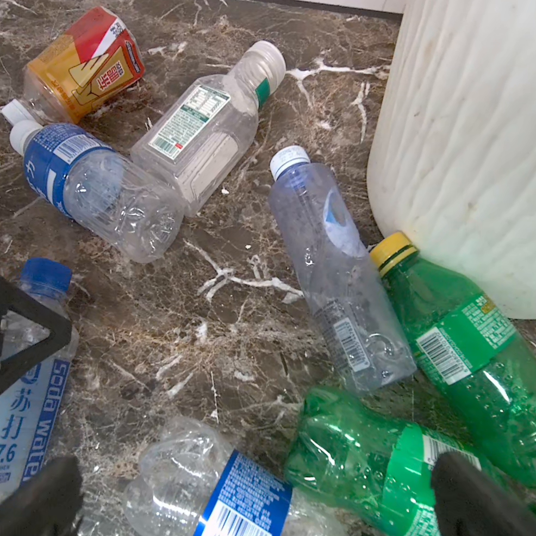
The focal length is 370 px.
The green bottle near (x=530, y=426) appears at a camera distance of 8.1 in.
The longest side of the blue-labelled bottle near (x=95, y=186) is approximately 6.5 in.
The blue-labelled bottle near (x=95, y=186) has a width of 2.3 in.
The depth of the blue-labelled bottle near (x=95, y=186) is 10.6 in.
